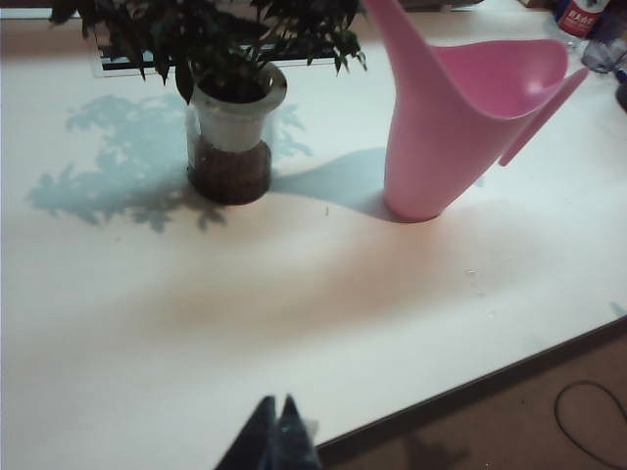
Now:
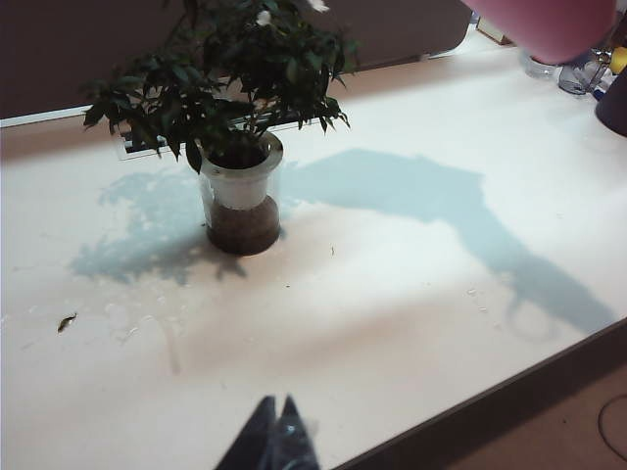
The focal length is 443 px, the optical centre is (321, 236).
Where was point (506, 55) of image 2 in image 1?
[531, 19]
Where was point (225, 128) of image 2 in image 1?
[226, 50]
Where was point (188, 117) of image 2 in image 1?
[182, 29]
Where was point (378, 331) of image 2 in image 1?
[370, 306]
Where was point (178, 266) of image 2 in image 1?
[155, 210]
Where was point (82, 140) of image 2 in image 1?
[52, 49]
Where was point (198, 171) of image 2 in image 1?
[187, 101]
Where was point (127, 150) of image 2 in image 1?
[105, 66]
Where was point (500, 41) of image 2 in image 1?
[526, 3]
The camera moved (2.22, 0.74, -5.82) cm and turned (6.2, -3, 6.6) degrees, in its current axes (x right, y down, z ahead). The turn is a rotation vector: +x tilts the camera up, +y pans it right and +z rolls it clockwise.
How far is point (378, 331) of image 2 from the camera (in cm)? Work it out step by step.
Same point in image 1: (370, 306)
Lens distortion: small
Corrected for the turn = (370, 306) rotated by (-6.2, 3, -6.6) degrees = (406, 349)
Shift in x = 406 - 378 = 28 px
Pixels from centre = 406 - 321 = 85 px
Depth = (focal length · move right - pixels from centre · move ahead) / shift = (443 · 2.22 - 85 · (-5.82)) / 28 = (983.46 - (-494.7)) / 28 = 1478.16 / 28 = 52.8 cm
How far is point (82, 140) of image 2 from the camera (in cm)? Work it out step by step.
Same point in image 1: (52, 49)
Lens distortion: small
Corrected for the turn = (52, 49) rotated by (-6.2, 3, -6.6) degrees = (76, 136)
Shift in x = 76 - 82 = -6 px, too small to triangulate
Depth ≈ 75.6 cm
